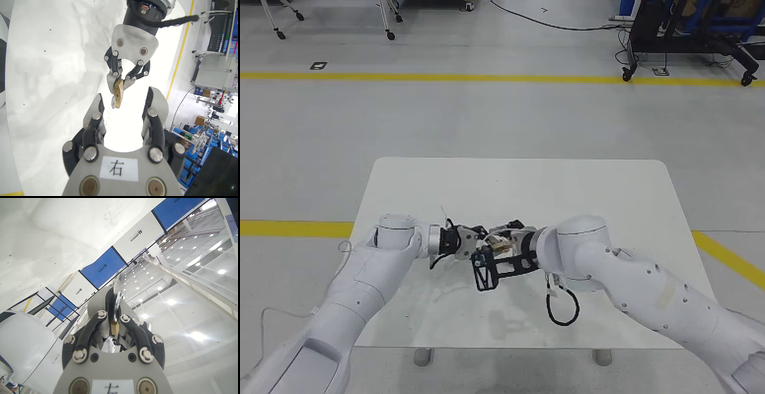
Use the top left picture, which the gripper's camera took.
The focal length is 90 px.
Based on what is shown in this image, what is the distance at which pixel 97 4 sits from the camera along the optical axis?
0.217 m

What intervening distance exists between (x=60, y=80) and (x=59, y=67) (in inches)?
1.26

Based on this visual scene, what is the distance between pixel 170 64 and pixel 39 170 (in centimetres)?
71.0

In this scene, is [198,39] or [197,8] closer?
[197,8]

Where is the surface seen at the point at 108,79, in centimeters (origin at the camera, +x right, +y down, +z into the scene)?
(-2.0, -2.8, 15.9)

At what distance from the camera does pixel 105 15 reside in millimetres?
236

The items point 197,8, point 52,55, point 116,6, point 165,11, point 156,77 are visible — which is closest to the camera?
point 165,11

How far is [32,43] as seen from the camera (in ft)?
0.570

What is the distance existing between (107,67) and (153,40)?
17.9 centimetres

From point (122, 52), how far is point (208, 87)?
3.800 meters

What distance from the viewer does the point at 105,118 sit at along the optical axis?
1.063 feet

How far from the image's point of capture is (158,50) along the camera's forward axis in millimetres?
384

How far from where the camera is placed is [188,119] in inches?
152.14

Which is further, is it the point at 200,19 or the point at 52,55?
the point at 200,19

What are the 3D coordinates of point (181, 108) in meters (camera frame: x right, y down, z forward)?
(2.080, 0.484, 2.930)

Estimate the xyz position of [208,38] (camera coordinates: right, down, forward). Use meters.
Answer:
(3.183, -2.027, 2.871)

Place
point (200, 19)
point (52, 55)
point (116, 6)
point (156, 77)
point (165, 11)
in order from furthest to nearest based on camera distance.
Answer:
point (200, 19) > point (156, 77) > point (116, 6) > point (52, 55) > point (165, 11)

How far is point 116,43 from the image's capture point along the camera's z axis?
0.138 meters

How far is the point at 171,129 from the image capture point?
2799 millimetres

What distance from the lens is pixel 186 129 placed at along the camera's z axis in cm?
368.3

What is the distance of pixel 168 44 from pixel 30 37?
0.508 m

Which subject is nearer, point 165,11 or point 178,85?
point 165,11

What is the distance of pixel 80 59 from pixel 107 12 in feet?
0.518
